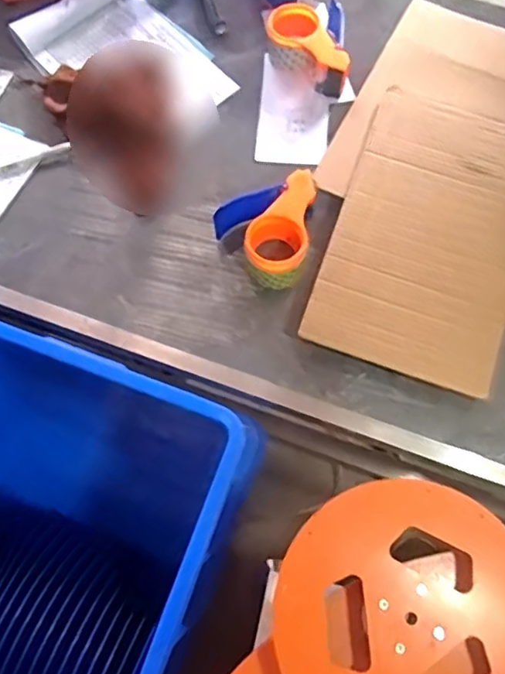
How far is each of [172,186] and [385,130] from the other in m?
0.318

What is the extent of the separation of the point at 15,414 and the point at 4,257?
0.876ft

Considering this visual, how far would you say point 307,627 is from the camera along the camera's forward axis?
2.009ft

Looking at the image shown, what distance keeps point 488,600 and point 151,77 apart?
2.801 feet

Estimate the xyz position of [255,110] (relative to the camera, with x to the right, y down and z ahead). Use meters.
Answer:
(0.005, -0.350, 0.945)

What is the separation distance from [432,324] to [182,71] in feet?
1.813

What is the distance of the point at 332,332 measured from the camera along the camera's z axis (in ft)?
2.561

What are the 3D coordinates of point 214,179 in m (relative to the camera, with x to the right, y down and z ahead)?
(-0.056, -0.232, 0.903)

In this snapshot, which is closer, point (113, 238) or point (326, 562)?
point (326, 562)

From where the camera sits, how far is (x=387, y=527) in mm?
633

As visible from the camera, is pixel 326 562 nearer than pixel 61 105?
Yes

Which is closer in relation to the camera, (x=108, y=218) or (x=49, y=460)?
(x=108, y=218)

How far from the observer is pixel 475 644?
597mm

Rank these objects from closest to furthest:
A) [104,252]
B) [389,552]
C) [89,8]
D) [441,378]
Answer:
[389,552] → [441,378] → [104,252] → [89,8]

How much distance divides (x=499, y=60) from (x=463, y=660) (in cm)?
82.4

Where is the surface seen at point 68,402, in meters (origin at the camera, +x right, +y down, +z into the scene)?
(-0.314, 0.112, 1.040)

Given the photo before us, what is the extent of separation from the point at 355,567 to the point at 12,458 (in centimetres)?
63.6

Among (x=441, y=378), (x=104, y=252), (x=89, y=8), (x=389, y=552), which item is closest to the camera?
(x=389, y=552)

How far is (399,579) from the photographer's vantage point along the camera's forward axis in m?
0.617

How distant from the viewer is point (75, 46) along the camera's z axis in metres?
1.008

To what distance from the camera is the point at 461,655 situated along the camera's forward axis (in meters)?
0.595

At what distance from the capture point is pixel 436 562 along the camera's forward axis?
0.649m

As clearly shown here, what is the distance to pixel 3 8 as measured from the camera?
104.4cm
